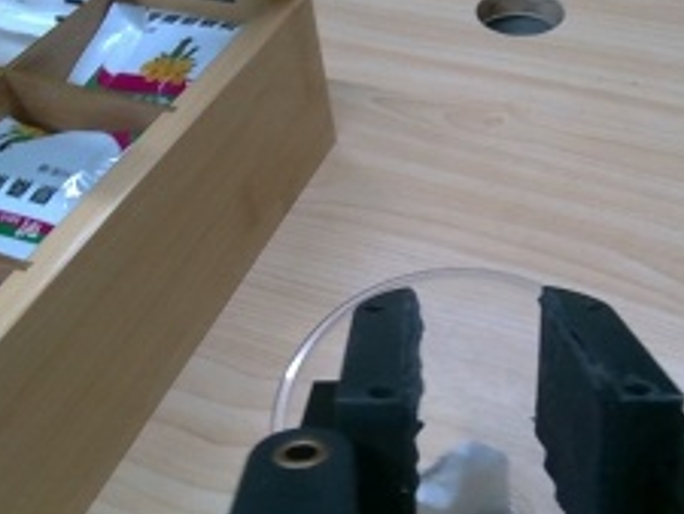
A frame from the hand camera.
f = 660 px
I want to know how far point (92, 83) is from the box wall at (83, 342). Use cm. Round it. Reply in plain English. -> Measured point to point, point (92, 83) and the box wall at (83, 342) are 11 centimeters apart.
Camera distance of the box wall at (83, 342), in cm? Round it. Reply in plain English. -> In camera coordinates, the box wall at (83, 342) has a depth of 20 centimeters.
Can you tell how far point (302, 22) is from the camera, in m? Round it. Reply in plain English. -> Point (302, 22) is at a depth of 0.27 meters.
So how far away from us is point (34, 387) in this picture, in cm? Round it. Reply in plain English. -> The camera is separated from point (34, 387) by 19 centimeters.
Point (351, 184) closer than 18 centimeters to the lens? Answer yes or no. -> No.
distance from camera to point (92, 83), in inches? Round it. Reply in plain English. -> Point (92, 83) sits 10 inches from the camera.
